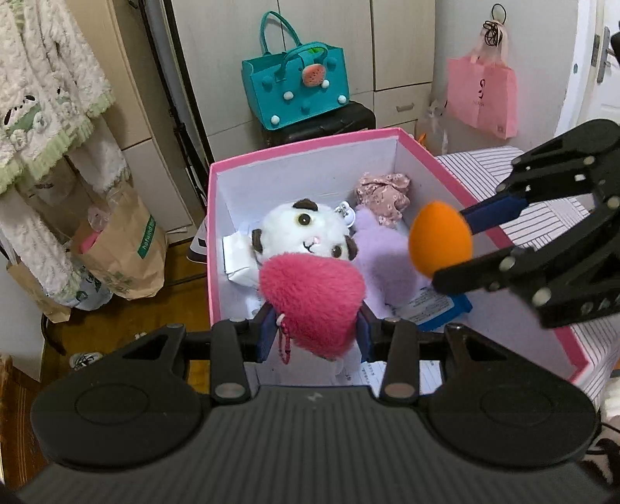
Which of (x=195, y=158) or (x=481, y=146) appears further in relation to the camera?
(x=195, y=158)

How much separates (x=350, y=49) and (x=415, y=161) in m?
0.87

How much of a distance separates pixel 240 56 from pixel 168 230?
31.47 inches

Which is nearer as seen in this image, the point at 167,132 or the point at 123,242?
the point at 123,242

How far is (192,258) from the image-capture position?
45.7 centimetres

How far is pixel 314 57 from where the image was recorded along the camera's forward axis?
69.8cm

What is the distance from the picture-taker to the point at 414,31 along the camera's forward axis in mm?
906

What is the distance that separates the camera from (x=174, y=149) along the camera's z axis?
3.500 ft

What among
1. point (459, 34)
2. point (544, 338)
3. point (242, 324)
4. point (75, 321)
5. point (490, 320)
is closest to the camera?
point (242, 324)

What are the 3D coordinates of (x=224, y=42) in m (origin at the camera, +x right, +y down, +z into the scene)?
(-0.269, -0.601, 0.701)

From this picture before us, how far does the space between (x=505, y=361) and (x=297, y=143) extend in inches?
10.10

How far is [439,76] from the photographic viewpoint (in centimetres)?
106.7

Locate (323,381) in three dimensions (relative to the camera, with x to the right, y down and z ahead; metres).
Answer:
(0.008, 0.101, 0.188)

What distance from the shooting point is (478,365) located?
0.06m

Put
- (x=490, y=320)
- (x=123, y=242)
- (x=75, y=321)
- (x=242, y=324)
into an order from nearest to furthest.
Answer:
(x=242, y=324)
(x=490, y=320)
(x=123, y=242)
(x=75, y=321)

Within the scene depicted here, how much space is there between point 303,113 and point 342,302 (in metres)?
0.79

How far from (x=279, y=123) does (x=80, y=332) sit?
124.8 cm

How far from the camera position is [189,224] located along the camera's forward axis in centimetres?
121.5

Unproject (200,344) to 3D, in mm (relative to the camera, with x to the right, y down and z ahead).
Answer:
(-39, 37, 92)

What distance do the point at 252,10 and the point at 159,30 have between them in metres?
0.38

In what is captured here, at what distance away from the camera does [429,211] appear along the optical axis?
0.463 feet

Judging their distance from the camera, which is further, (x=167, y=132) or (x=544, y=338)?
(x=167, y=132)

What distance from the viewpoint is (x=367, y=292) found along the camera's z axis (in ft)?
0.74
